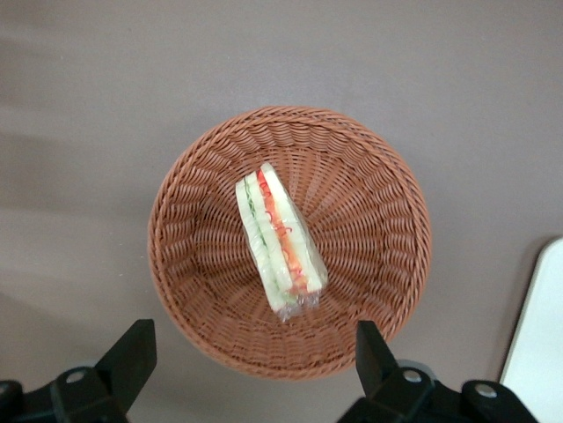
distance between the surface at (382,144) and the surface at (125,337): 0.279 m
the surface at (50,231) depth (from camera): 0.409 m
the surface at (85,322)–the surface at (50,231) distance: 0.121 m
